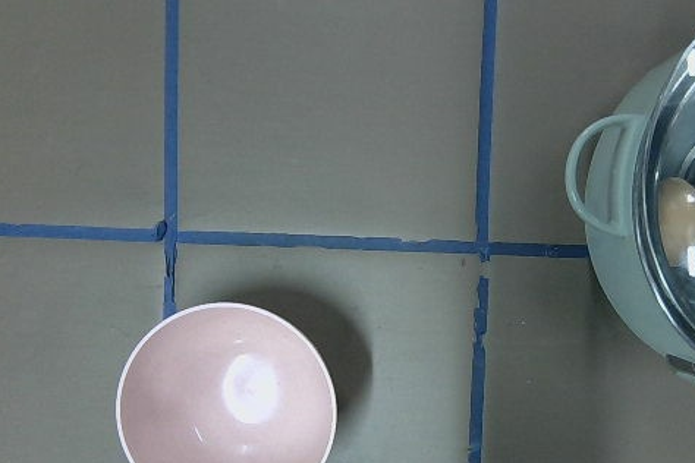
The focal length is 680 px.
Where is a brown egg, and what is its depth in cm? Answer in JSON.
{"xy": [682, 214], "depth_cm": 44.2}
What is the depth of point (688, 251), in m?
0.448
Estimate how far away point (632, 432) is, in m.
0.528
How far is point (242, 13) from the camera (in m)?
0.509
